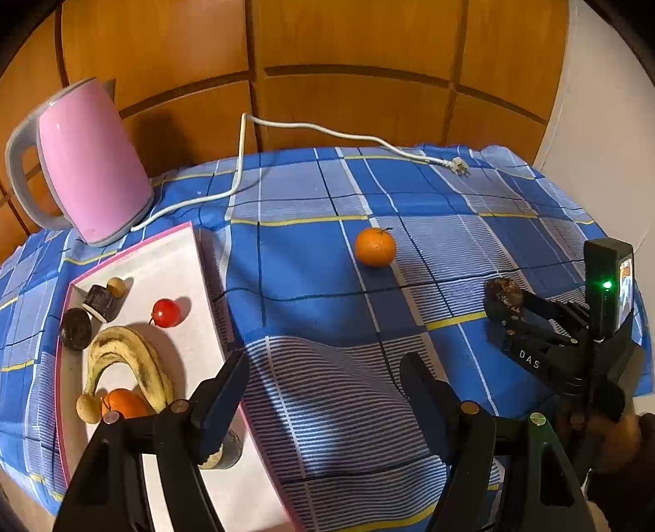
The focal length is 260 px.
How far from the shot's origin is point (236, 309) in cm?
19.3

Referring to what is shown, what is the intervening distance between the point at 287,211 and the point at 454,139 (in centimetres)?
44.4

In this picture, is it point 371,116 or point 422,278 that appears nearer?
point 422,278

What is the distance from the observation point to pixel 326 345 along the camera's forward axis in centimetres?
19.2

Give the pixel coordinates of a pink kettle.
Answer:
(85,163)

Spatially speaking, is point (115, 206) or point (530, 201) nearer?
point (115, 206)

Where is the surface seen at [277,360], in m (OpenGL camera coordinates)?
(-0.034, -0.063, -0.162)

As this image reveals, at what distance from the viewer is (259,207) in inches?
12.22

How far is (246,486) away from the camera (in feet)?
0.373

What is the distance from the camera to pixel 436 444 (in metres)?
0.063

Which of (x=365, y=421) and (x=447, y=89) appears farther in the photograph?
(x=447, y=89)

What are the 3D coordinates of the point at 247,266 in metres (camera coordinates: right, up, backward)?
(-0.078, 0.000, -0.242)

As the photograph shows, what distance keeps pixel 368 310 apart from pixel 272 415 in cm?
11.9

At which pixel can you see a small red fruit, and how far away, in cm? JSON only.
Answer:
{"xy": [166, 313], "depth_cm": 18.2}

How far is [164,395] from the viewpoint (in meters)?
0.135

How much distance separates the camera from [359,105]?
409 millimetres

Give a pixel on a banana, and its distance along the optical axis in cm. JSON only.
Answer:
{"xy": [130, 358], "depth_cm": 14.4}

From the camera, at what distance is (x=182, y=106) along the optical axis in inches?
13.09

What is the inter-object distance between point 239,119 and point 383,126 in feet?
0.895

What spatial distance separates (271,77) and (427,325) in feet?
1.447
